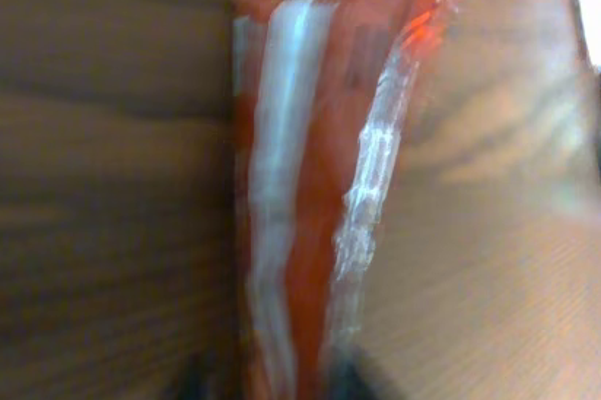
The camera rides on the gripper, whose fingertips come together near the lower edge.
the red snack wrapper seen at <337, 28> distance (gripper tips) - 0.092 meters
